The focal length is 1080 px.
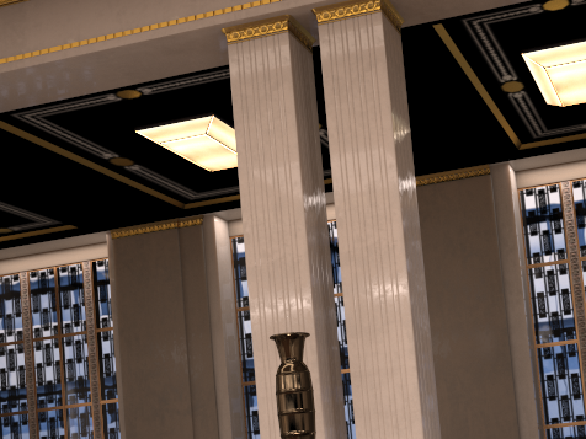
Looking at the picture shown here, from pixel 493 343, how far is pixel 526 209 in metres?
2.44

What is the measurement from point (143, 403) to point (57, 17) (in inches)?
331

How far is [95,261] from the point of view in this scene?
2092cm

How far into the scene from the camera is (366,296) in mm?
10940

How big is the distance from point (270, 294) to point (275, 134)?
1688 millimetres

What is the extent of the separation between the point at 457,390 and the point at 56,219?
7.39 meters

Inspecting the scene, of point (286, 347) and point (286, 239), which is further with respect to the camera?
point (286, 239)

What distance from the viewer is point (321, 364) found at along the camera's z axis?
11101mm

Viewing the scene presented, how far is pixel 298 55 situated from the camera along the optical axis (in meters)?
12.1

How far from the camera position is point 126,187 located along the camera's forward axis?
58.2 ft

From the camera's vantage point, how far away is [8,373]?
21.2 meters

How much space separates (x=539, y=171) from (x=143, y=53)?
7.89 metres

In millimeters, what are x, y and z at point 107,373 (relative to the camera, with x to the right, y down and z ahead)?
(-3404, 2851, 20366)

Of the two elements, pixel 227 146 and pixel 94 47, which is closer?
pixel 94 47

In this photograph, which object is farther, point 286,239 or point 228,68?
point 228,68

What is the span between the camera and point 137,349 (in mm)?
19470

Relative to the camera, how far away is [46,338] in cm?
2099

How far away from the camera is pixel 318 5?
38.3 ft

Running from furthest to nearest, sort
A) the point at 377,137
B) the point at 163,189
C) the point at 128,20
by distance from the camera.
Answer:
the point at 163,189 → the point at 128,20 → the point at 377,137

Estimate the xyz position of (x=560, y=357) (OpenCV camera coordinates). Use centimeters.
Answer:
(435, 221, 1724)

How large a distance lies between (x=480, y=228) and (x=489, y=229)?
0.49 ft

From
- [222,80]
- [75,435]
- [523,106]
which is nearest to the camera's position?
[222,80]

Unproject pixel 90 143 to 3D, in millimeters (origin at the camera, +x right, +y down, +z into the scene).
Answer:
(-2798, -1027, 15927)
